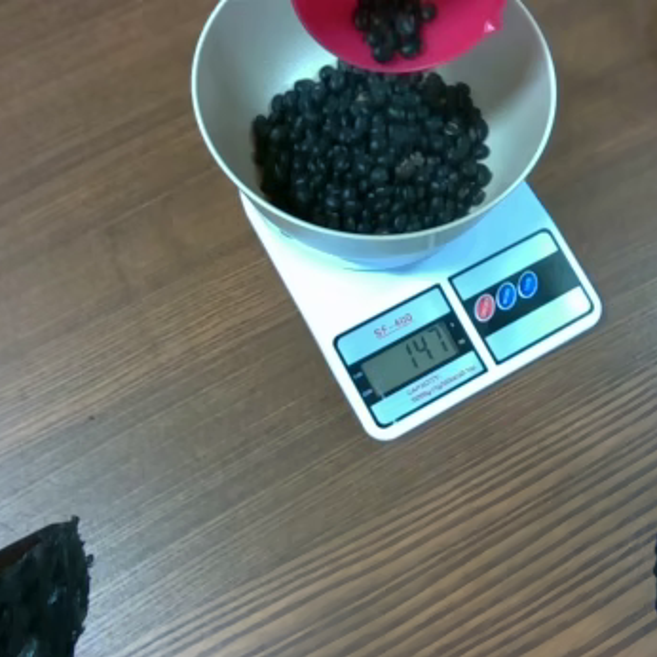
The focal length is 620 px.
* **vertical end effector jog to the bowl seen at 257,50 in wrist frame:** 6.9 centimeters up
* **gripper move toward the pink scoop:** 2.6 centimeters to the right / 7.8 centimeters up / 21.1 centimeters forward
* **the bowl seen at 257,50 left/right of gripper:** left
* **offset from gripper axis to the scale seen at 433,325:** 2.5 centimeters to the right / 6.7 centimeters down
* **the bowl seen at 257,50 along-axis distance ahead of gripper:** 27.8 centimeters
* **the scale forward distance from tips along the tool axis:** 23.5 centimeters
